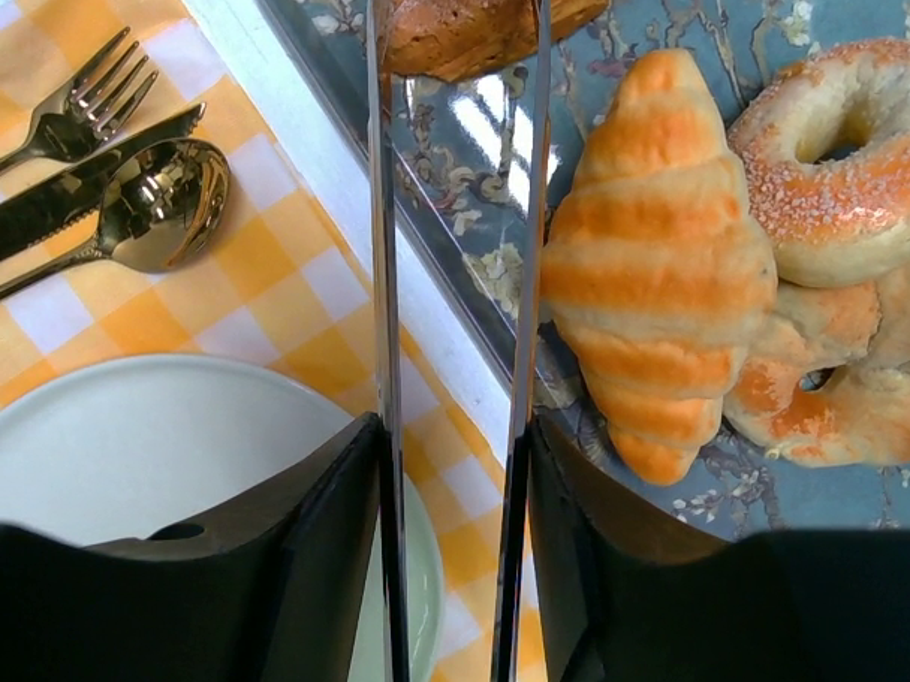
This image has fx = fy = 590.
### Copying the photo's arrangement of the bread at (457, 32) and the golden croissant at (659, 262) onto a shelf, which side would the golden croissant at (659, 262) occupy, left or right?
right

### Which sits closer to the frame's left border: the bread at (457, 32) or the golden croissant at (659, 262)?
the bread

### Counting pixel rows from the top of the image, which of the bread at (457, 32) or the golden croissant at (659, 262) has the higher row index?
the golden croissant

